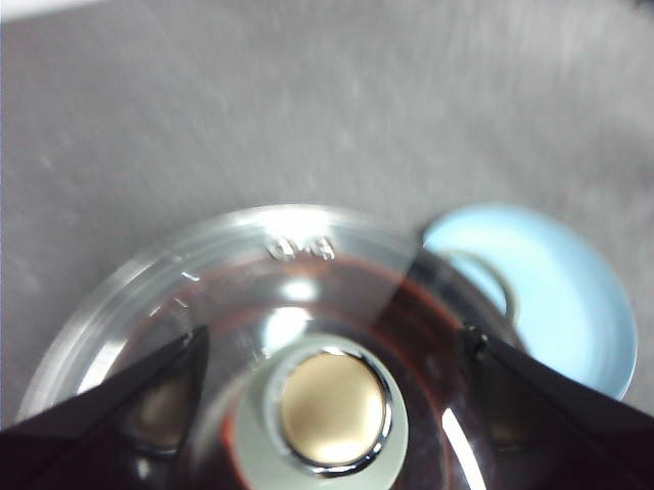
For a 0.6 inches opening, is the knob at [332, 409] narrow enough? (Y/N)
N
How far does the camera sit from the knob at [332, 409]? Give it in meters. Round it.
0.16 meters
